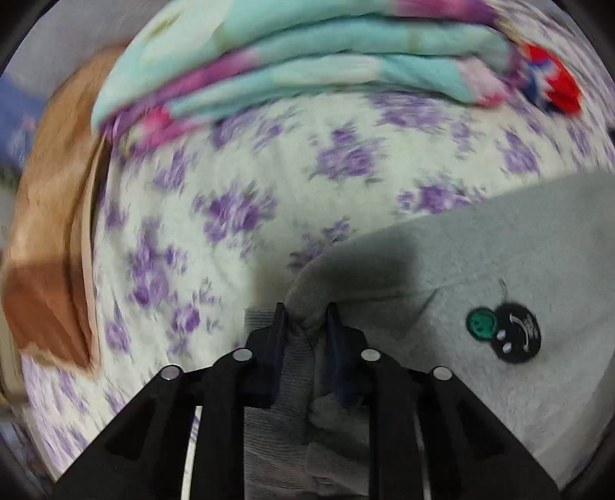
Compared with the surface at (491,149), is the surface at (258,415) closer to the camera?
yes
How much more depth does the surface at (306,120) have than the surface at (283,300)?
2.8 centimetres
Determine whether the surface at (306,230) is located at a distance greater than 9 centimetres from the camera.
yes
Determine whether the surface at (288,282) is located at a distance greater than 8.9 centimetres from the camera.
yes
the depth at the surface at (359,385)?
6.7 centimetres
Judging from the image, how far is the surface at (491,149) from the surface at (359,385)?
20.5 centimetres
